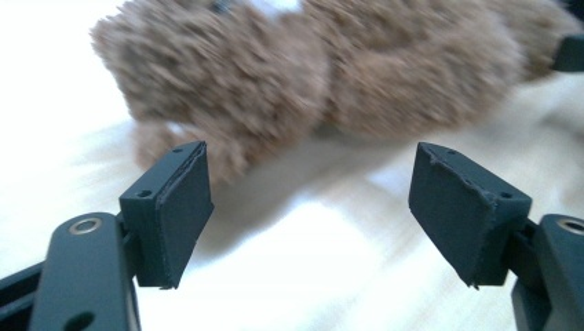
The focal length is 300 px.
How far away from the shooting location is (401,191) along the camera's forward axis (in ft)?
0.71

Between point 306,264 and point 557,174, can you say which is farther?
point 557,174

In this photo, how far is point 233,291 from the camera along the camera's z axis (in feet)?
0.53

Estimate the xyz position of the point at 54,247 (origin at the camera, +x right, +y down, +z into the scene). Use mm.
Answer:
(-50, 17, 62)

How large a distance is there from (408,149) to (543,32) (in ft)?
0.41

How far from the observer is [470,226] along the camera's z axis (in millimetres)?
77

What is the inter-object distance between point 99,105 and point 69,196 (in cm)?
8.7

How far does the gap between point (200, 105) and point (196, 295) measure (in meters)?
0.10

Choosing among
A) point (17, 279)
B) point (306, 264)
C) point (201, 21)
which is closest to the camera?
point (17, 279)

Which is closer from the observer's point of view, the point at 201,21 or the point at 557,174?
the point at 201,21

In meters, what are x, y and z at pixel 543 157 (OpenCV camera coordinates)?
(0.219, -0.007, 0.258)

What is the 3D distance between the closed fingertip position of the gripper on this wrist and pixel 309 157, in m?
0.12

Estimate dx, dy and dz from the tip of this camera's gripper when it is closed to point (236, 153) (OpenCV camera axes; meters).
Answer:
(-0.037, -0.002, 0.065)

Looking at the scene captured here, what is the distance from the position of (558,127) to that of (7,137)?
0.47m

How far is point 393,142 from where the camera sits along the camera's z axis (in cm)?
24.9

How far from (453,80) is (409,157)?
0.228 feet

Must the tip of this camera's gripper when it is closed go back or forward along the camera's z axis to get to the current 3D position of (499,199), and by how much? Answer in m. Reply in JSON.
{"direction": "back", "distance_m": 0.038}

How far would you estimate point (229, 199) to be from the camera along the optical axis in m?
0.20

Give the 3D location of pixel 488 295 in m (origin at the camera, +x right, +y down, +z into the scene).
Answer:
(0.116, 0.077, 0.175)

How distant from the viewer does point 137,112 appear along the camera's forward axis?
17.1 centimetres

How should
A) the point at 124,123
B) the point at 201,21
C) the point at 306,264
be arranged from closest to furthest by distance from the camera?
the point at 201,21, the point at 306,264, the point at 124,123

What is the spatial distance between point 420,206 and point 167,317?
133 mm

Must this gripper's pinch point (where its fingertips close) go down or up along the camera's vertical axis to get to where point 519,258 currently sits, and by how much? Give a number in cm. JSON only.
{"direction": "down", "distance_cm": 2.6}

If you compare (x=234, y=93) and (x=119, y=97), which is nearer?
(x=234, y=93)

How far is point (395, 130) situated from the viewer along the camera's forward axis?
211 mm

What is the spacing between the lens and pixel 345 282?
17.1 centimetres

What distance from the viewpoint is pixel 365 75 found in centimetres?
20.0
